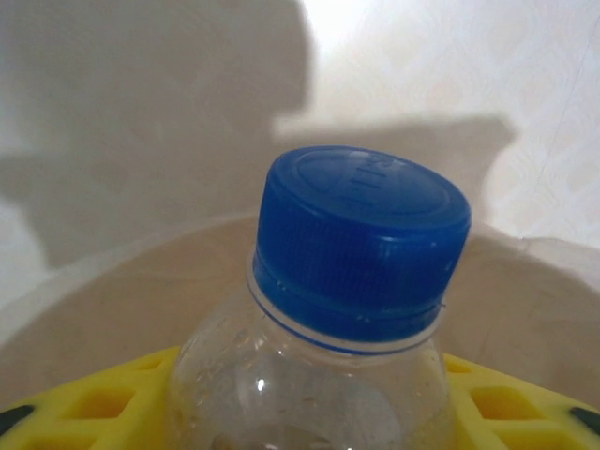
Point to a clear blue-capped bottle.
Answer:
[361,234]

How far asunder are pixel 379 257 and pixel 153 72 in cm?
20.1

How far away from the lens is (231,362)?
0.237ft

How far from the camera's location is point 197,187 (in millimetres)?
259

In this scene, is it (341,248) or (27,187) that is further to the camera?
(27,187)

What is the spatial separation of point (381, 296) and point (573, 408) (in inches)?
1.49

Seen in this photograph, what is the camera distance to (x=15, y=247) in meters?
0.28

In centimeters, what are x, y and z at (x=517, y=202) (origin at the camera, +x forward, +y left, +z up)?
(29.5, -17.6, 2.1)

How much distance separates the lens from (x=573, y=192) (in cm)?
29.5

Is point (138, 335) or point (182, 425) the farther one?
point (138, 335)

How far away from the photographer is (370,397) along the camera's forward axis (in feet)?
0.23

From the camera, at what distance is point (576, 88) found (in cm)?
24.2

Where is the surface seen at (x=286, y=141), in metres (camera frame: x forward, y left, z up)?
(0.244, 0.009, 0.058)

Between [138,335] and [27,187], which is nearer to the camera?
[138,335]

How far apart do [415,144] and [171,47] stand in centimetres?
16.6

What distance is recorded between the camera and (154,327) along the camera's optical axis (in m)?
0.18

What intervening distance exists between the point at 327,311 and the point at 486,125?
0.779ft

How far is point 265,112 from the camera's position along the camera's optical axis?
231mm
